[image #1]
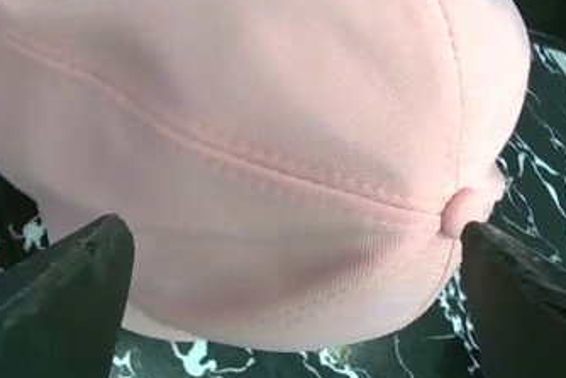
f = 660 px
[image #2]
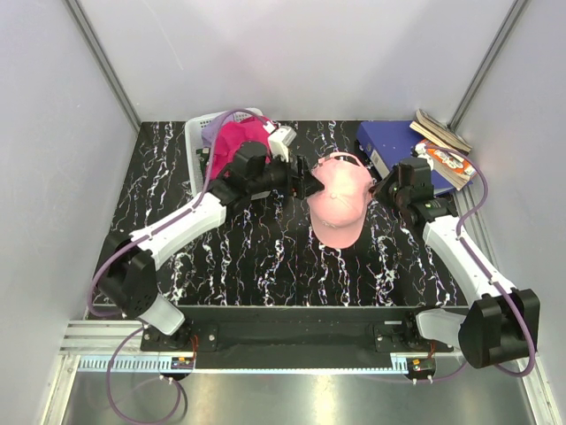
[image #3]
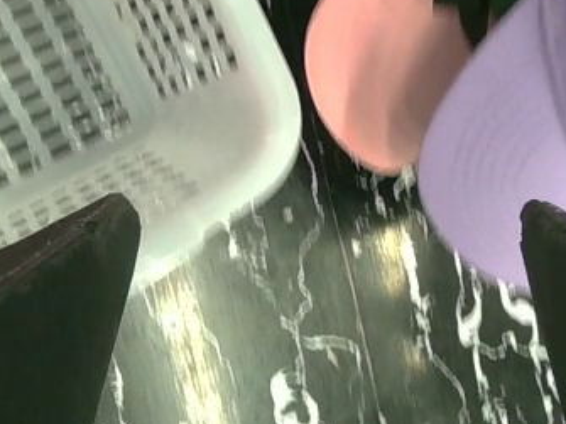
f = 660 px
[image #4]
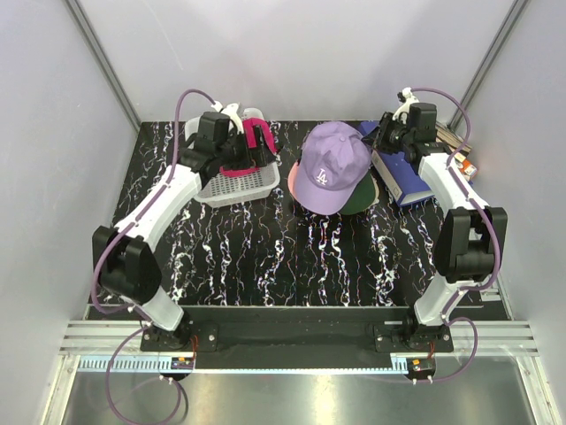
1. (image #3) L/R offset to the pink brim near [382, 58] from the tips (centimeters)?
2.1 cm to the right
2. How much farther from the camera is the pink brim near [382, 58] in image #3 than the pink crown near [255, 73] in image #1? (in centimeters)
15.4 cm
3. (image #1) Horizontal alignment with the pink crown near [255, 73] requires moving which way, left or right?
left
